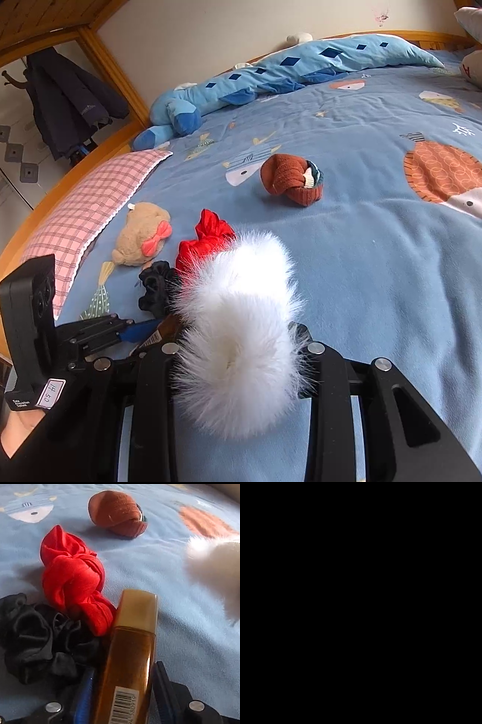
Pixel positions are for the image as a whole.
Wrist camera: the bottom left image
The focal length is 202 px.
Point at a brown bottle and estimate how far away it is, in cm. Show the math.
Position in the image: (124, 682)
Edges: (99, 678), (151, 687)
Size in pixels = √((151 - 99)² + (687 - 678)²) = 53 px
Physical size ≈ 2.7 cm
Depth = focal length · physical size / size in pixels = 202 · 2.7 / 53 = 10.3 cm
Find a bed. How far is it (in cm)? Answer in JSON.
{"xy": [238, 637], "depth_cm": 16.6}
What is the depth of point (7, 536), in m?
0.211
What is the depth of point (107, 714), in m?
0.089
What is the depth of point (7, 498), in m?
0.320
